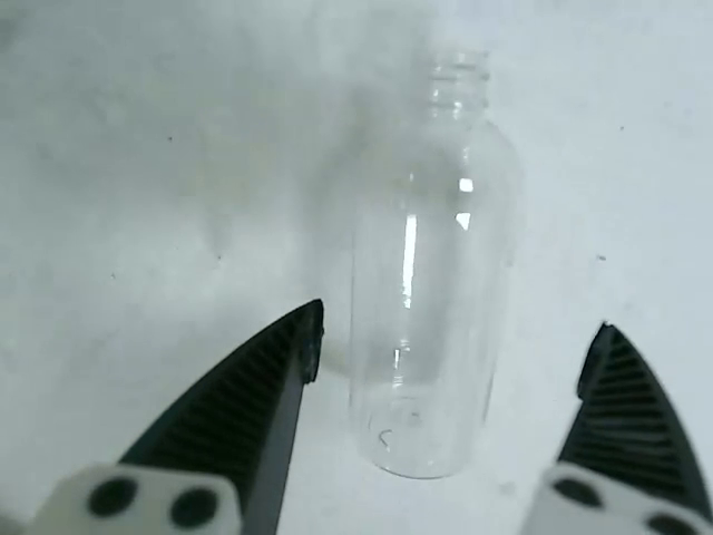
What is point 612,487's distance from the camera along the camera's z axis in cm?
7.5

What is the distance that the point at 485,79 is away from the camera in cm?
14.2

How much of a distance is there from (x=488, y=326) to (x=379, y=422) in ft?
0.18

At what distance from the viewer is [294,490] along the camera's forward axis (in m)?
0.19

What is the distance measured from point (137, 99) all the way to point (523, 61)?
108 mm

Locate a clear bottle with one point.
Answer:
(436, 290)

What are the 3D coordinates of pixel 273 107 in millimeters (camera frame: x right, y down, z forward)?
(-26, -45, 142)

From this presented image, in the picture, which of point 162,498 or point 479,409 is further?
point 479,409

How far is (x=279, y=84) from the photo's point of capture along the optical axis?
0.14m

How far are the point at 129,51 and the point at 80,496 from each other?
4.46 inches

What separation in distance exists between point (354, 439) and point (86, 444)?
0.313ft

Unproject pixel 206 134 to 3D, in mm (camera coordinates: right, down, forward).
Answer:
(-45, -38, 143)

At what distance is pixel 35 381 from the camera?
168 mm

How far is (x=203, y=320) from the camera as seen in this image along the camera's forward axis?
0.16 meters

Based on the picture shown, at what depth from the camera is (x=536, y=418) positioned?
18.4cm

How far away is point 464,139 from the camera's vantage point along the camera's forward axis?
0.485 feet

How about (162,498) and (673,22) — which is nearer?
(162,498)
